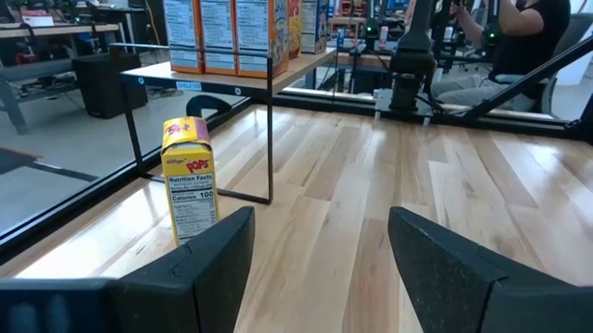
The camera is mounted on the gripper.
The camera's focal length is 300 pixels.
How far are the pincers' tips from the orange box near (x=192, y=61)?
322 millimetres
